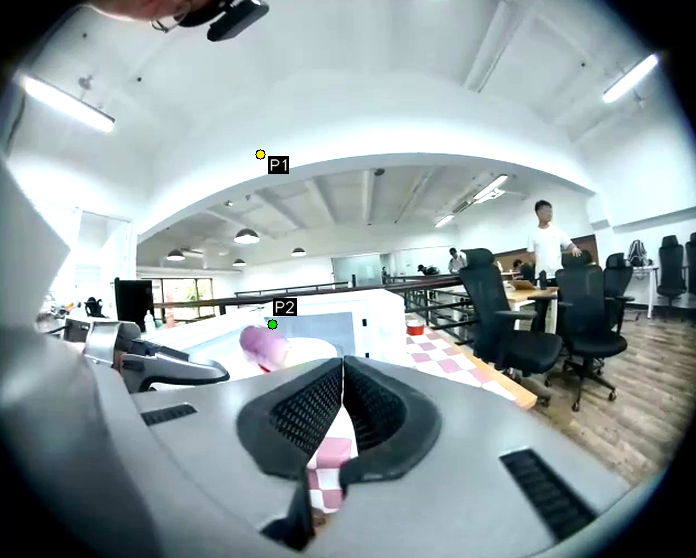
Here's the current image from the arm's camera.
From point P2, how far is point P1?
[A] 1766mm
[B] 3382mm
[A]

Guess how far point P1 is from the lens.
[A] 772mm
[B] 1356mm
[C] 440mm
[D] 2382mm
[B]

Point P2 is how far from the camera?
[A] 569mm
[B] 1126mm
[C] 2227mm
[A]

